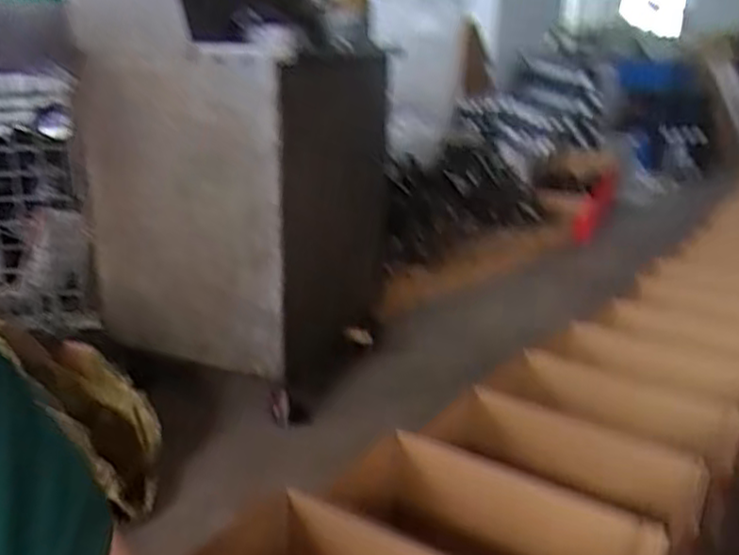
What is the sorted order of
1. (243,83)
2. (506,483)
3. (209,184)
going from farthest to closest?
(209,184), (243,83), (506,483)

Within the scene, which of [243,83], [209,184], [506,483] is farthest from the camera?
[209,184]

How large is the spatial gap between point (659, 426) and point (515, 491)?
384 mm

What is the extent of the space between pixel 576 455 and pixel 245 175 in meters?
0.69

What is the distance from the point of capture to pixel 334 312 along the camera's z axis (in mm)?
1510

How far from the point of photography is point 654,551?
0.81m

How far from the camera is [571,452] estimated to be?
3.406ft

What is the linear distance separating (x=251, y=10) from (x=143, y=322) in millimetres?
646

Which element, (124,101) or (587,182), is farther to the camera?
(587,182)

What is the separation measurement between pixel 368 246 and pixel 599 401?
0.53 metres

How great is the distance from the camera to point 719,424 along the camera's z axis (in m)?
1.11

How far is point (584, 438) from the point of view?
103.6cm

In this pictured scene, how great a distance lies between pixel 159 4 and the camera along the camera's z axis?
1190 mm

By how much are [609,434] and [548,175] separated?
1.89 m

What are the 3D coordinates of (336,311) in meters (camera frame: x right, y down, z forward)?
(-0.069, 0.073, 1.510)

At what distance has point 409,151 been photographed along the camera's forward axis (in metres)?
2.10

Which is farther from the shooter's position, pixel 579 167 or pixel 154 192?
pixel 579 167

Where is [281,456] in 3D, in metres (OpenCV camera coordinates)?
(-0.179, 0.362, 1.448)

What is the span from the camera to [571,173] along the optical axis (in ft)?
9.17

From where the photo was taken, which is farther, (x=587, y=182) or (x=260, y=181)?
(x=587, y=182)

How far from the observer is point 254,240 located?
126.6 centimetres

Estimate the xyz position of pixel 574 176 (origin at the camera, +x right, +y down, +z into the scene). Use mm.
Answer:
(805, -394, 2806)

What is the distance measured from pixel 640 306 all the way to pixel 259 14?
2.918 ft
